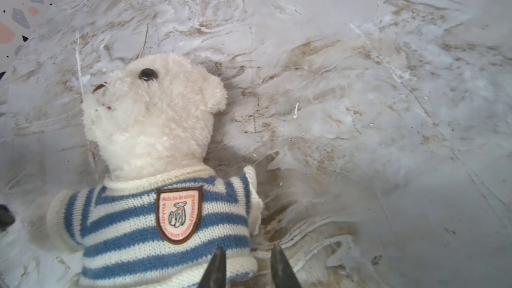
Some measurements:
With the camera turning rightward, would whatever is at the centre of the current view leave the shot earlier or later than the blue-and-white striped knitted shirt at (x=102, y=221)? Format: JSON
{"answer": "later"}
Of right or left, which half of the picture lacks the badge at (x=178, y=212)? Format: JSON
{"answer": "right"}
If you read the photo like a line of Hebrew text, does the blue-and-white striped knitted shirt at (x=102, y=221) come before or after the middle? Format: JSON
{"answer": "after"}
